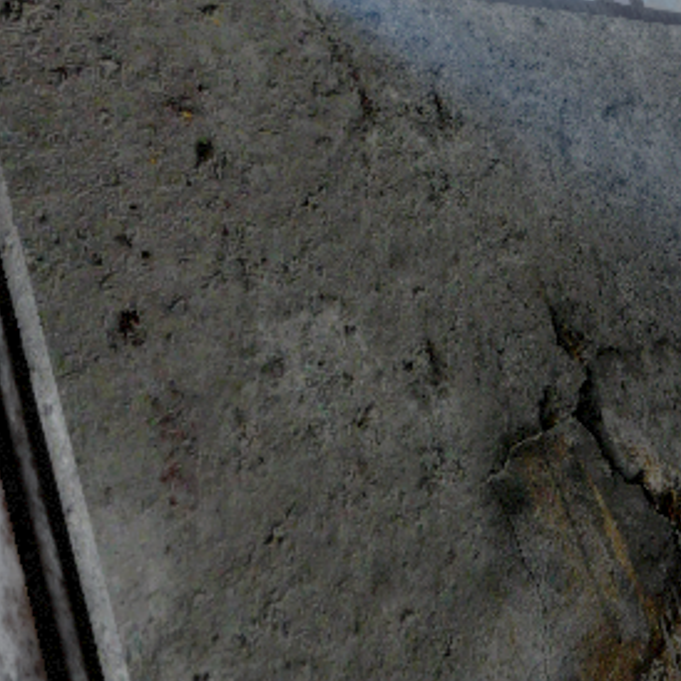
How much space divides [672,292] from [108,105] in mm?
2477

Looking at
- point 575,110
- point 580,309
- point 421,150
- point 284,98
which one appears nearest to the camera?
point 284,98

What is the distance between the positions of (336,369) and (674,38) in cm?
304

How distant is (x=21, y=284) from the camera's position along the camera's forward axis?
149 centimetres

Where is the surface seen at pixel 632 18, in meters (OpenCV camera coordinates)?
(1.31, -1.52, 3.96)

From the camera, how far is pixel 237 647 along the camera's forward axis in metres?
1.65

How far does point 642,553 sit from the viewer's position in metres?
2.80

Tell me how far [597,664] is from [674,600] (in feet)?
1.64

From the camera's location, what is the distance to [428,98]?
2576mm

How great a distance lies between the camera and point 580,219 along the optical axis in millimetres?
3054

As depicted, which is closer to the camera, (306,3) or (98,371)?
(98,371)

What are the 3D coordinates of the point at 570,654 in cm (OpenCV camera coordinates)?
(58, 83, 242)

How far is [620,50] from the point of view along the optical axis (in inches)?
144

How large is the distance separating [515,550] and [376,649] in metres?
0.60

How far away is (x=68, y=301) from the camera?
152 cm

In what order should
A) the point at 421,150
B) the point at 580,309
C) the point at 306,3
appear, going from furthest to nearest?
the point at 580,309, the point at 421,150, the point at 306,3

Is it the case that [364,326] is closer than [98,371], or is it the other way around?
[98,371]

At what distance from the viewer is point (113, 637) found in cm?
148

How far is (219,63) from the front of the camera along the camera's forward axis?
6.43ft

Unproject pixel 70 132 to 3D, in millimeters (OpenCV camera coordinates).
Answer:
(-580, -448, 1599)

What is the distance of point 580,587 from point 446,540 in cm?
57

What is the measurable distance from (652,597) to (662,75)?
7.68 ft

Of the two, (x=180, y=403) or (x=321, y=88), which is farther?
(x=321, y=88)
